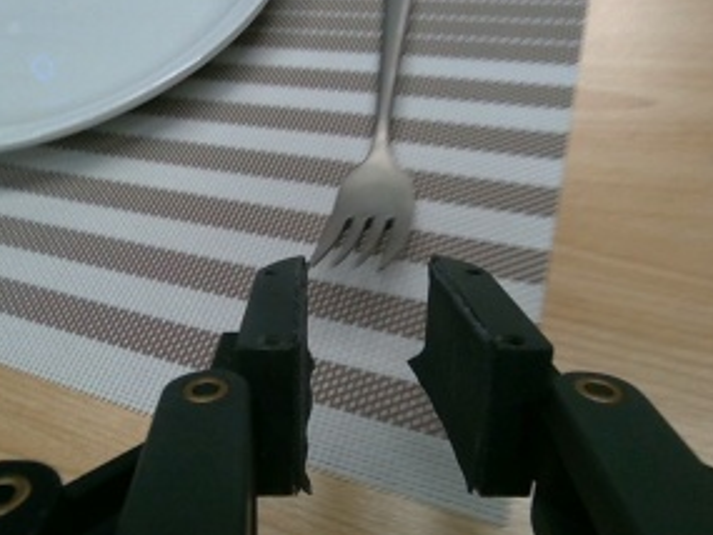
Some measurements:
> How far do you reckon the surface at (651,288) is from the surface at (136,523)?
roughly 5.2 inches
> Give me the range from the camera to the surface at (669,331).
roughly 5.2 inches
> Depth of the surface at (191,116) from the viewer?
roughly 7.9 inches
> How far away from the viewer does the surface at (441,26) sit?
roughly 8.3 inches
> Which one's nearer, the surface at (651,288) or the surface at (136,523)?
the surface at (136,523)
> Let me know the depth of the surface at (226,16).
roughly 8.6 inches
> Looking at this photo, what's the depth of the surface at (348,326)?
roughly 5.7 inches
